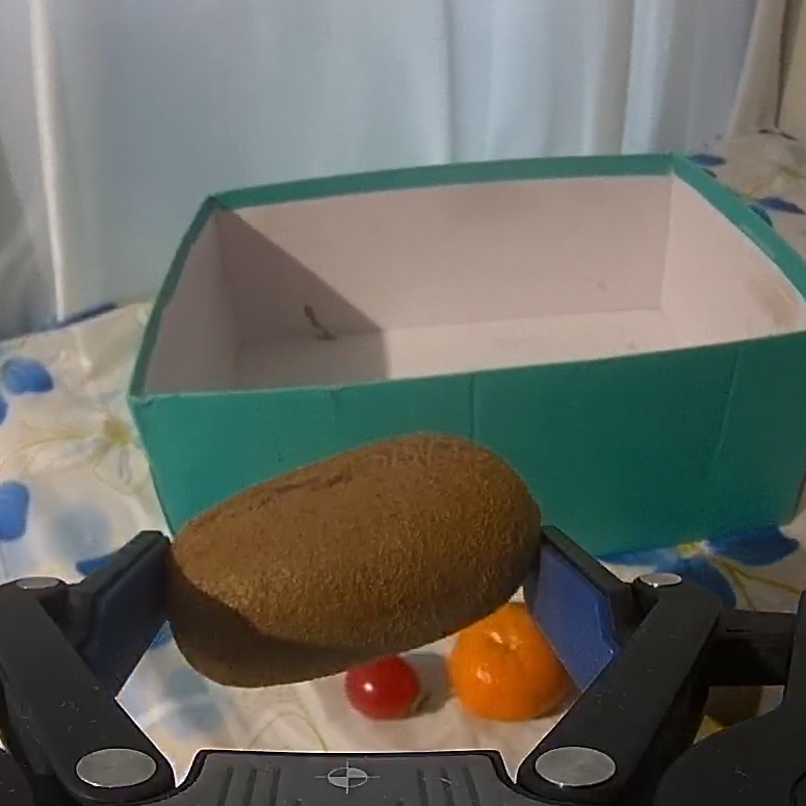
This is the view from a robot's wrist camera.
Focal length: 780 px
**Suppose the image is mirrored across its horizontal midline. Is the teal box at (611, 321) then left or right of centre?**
right

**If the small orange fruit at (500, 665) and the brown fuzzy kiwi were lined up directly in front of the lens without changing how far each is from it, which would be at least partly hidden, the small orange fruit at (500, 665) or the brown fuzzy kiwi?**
the small orange fruit

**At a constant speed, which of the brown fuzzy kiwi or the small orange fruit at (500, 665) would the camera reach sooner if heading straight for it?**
the brown fuzzy kiwi

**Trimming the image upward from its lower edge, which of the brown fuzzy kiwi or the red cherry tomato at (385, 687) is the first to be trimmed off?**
the red cherry tomato

